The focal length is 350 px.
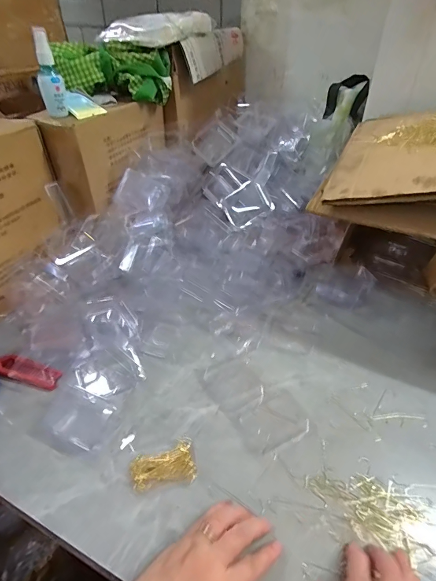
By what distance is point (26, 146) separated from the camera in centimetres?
55.4

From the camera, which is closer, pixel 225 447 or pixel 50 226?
pixel 225 447

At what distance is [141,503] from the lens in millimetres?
377

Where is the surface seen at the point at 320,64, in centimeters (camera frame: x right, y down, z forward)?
(26.5, -58.1, 89.0)

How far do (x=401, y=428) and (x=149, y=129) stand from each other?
2.399 ft

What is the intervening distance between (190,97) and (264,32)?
0.337m

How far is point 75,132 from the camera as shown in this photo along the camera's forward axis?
1.847 ft

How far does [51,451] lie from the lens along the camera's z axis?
0.420m

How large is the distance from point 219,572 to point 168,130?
785 mm

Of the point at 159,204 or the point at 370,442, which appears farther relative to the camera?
the point at 159,204

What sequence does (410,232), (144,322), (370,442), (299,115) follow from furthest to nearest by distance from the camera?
(299,115) > (144,322) > (410,232) > (370,442)

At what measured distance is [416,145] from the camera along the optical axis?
21.73 inches

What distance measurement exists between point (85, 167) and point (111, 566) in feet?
1.840

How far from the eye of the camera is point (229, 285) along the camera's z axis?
1.955 ft

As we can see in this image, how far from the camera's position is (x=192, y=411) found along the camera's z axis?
0.461 meters

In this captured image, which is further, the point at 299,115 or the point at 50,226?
the point at 299,115

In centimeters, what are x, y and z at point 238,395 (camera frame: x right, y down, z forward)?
(2.9, 14.5, 47.8)

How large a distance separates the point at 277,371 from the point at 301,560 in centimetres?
22.5

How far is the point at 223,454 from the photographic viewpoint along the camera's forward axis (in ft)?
1.364

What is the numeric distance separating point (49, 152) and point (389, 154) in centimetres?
56.4

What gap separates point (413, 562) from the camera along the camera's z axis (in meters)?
0.335

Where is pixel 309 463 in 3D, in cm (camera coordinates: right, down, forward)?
(10.8, 20.5, 40.8)

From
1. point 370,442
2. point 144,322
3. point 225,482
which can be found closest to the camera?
point 225,482
